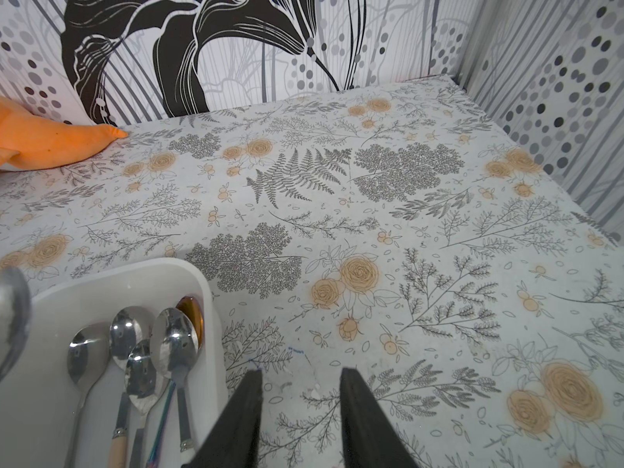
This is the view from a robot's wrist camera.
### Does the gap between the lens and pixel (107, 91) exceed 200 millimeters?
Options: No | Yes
Yes

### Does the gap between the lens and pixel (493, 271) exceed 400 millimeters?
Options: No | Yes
No

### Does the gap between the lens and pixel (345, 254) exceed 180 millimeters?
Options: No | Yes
Yes

